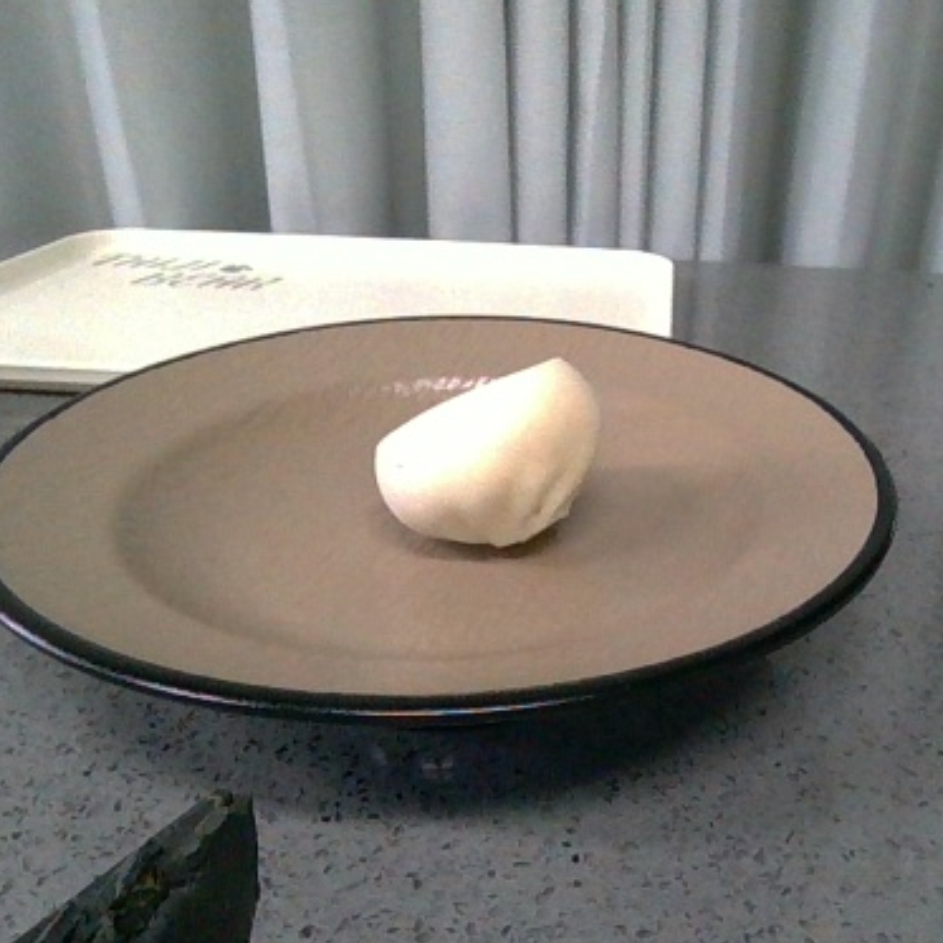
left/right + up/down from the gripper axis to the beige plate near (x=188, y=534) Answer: left by 4.2 inches, down by 1.9 inches
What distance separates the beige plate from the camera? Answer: approximately 10.3 inches
